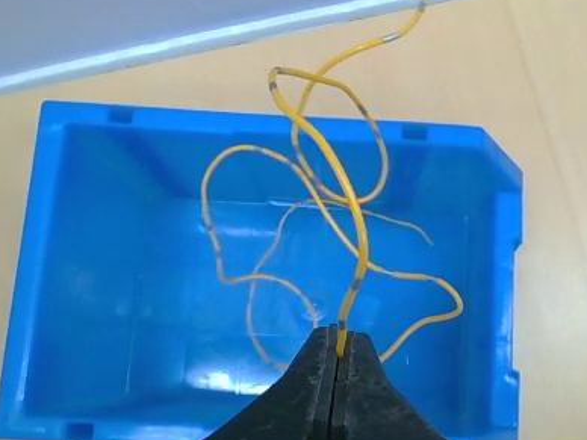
1. So how far away from us is the spot at (21, 46) in this picture?
39.9 cm.
2. From where this photo was taken, how far away is the spot at (447, 307)?
35.5 cm.
3. Depth of the spot at (315, 405) from the viewer?
9.2 cm.
4. How far back from the lens is the spot at (428, 271)?
36.2 cm.
5. What margin of depth does the spot at (247, 38) have over the spot at (584, 342)?
6.9 cm.
6. Not the pixel distance, the real one: how far is the spot at (120, 306) from the spot at (447, 307)?
19.3 cm.
7. Would the spot at (120, 306) be more than 14 cm from the camera in this shot?
Yes.
8. How far is the spot at (247, 38) located from the spot at (584, 342)?
29.6 cm.
